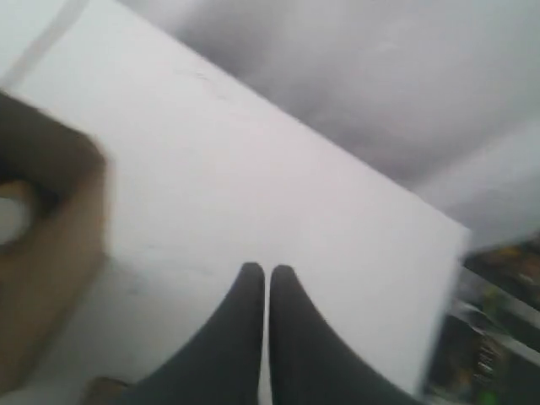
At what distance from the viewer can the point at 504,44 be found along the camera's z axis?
1.581ft

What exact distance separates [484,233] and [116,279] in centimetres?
62.5

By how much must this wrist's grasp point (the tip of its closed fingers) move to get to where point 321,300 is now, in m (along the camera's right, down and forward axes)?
(0.065, 0.113, 0.403)

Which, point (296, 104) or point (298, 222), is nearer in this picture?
point (298, 222)

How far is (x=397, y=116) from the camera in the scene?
64.8cm

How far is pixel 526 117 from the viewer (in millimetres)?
539

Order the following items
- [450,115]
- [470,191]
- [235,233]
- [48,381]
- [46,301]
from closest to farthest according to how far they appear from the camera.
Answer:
[46,301]
[48,381]
[235,233]
[450,115]
[470,191]

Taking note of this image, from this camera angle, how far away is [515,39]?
1.542 ft

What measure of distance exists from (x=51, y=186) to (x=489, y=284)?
143.8cm

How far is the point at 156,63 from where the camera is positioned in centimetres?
57.8

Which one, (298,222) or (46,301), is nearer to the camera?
(46,301)

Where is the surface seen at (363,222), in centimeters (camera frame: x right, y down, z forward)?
(13.1, 5.2, 58.3)

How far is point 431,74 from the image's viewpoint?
56.2cm

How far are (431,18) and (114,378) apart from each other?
21.03 inches

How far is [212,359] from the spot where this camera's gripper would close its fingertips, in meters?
0.050

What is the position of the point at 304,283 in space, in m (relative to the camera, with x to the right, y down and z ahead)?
(0.044, 0.124, 0.525)

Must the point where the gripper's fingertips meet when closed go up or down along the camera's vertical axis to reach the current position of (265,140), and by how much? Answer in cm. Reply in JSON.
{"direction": "up", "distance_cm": 9.5}

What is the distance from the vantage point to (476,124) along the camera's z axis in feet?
1.935

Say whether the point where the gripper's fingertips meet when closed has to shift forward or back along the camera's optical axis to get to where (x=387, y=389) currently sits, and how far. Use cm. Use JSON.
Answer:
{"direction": "back", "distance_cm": 5.6}

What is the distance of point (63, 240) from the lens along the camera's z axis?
0.882 feet

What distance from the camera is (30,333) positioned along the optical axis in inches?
12.13

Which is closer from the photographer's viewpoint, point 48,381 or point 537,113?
point 48,381

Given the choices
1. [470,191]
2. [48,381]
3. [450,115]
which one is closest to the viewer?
[48,381]

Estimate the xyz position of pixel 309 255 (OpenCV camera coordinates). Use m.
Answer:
(0.052, 0.091, 0.540)

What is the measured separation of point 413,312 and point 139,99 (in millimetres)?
461

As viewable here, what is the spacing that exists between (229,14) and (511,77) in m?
0.396

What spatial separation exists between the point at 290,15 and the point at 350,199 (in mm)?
273
